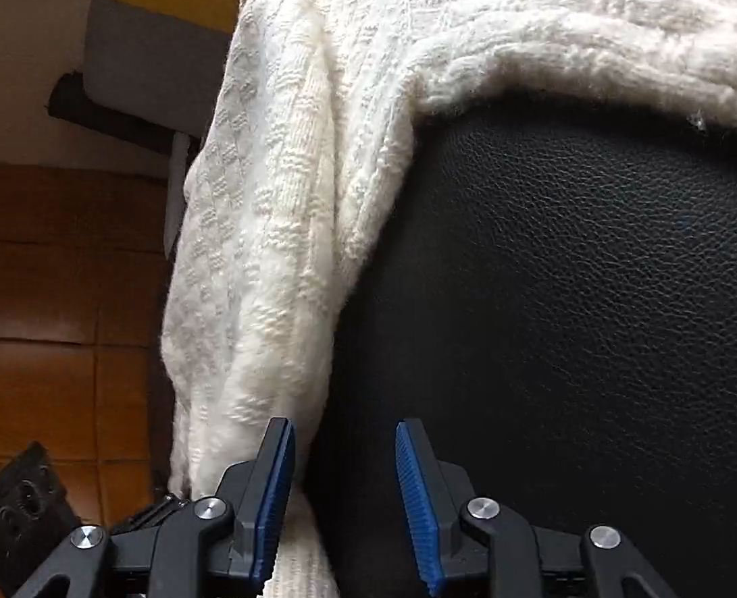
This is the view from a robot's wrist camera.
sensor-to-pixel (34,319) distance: 111.3 cm
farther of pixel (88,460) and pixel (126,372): pixel (126,372)
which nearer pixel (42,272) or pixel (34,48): pixel (34,48)
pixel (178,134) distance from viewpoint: 112.1 cm
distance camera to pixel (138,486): 112.0 cm
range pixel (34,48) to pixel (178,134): 65.9 cm
